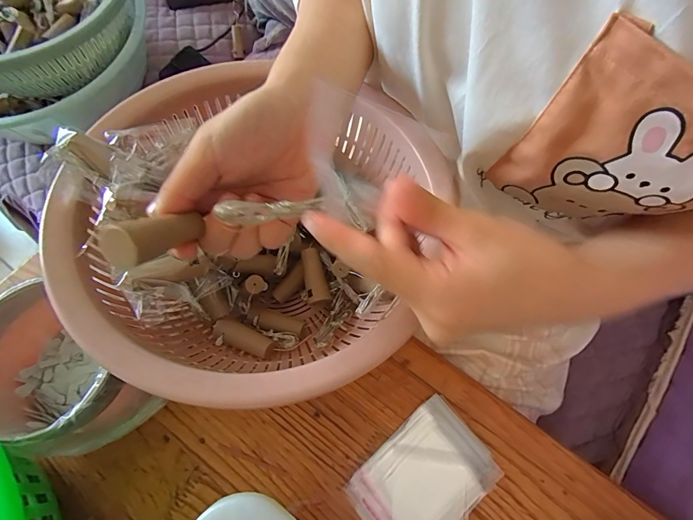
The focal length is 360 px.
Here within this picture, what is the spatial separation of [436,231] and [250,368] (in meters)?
0.183

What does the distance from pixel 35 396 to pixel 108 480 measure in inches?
3.60

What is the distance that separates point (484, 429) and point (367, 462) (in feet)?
0.333

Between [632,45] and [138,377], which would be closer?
[632,45]

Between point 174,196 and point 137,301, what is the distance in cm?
9.0

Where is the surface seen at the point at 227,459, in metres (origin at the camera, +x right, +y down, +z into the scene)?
(-0.098, 0.165, 0.299)

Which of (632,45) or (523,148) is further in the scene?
(523,148)

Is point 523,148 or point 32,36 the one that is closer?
point 523,148

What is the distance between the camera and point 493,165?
23.4 cm

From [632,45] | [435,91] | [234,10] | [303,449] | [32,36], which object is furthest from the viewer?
[234,10]

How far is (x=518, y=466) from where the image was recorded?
29.2 centimetres

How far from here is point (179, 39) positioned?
60.9cm

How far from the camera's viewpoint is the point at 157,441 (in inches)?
12.08

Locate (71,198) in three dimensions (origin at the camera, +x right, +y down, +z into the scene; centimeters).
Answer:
(-19.5, -4.3, 25.7)

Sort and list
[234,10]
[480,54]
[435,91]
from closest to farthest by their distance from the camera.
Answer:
1. [480,54]
2. [435,91]
3. [234,10]

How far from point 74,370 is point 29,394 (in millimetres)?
34

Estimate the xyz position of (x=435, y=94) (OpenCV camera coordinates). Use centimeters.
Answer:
(5.9, -10.9, 24.0)

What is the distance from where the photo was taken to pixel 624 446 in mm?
378

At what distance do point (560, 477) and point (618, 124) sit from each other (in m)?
0.267

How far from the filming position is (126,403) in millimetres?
278

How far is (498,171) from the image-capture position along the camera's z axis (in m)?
0.232

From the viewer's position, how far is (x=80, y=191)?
0.260 meters

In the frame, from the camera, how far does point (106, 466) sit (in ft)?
0.985
